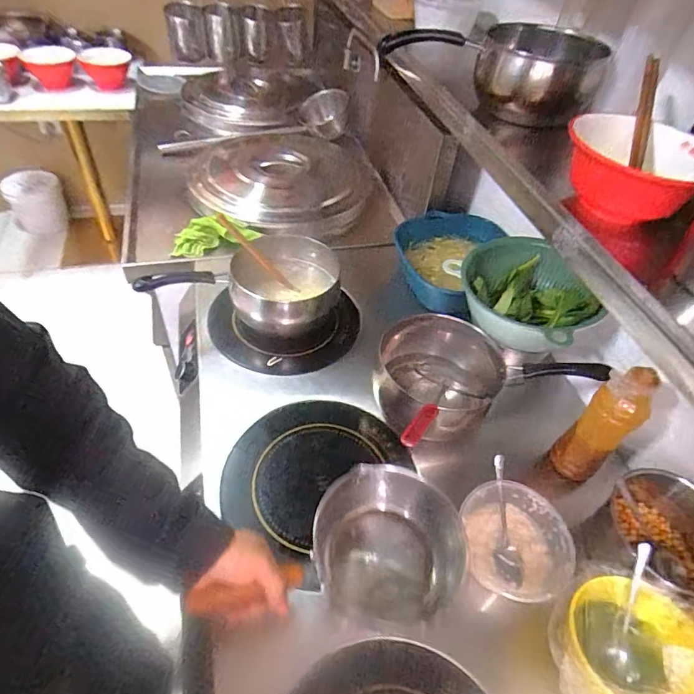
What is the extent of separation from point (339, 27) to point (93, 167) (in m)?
1.043

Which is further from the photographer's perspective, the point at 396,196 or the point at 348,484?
the point at 396,196

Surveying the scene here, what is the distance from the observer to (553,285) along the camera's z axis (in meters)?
0.784

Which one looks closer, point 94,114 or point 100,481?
point 100,481

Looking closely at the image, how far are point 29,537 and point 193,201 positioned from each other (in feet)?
2.774

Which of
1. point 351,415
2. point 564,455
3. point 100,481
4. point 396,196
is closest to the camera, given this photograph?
point 100,481

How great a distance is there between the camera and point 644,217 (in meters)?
0.466

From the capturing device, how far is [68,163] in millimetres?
1709

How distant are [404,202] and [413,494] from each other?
804mm

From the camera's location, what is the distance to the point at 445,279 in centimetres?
91.3

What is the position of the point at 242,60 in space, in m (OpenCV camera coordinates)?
(-0.318, -0.875, 1.427)

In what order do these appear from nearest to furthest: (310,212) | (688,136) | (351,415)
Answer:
(688,136) → (351,415) → (310,212)

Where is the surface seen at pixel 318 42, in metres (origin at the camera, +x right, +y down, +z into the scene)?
(-0.078, -0.837, 1.284)

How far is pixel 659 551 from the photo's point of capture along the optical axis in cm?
60.4

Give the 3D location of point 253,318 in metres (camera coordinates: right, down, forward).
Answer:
(-0.161, -0.049, 0.810)

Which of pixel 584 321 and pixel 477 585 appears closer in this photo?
pixel 477 585

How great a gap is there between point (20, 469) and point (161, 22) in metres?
1.537

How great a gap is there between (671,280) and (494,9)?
645mm

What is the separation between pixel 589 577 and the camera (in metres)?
0.538

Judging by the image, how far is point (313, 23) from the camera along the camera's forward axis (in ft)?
4.247

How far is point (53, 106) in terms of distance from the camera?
4.590 ft

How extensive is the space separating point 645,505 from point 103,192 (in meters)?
1.868

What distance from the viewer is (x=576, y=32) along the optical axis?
2.117 feet
